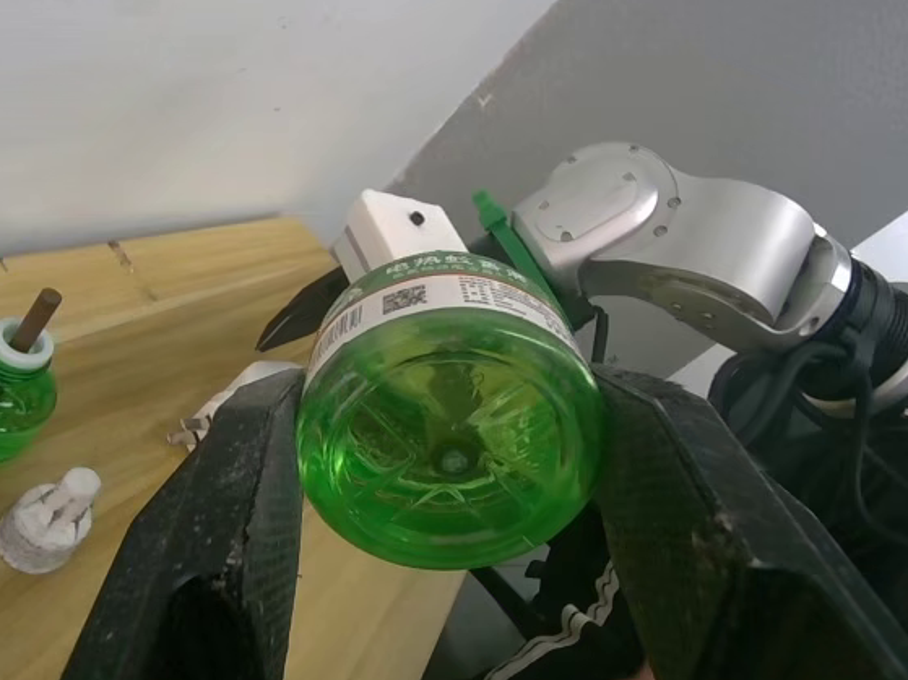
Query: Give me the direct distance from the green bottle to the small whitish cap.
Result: About 7.7 inches.
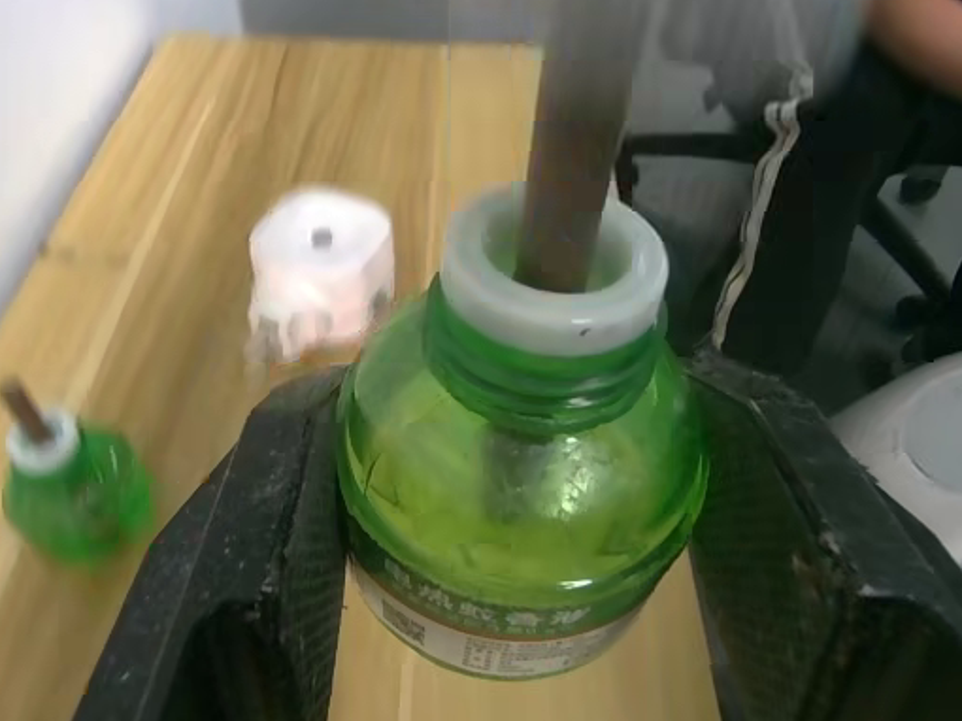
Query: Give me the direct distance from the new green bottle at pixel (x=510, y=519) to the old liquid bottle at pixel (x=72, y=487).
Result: About 8.7 inches.
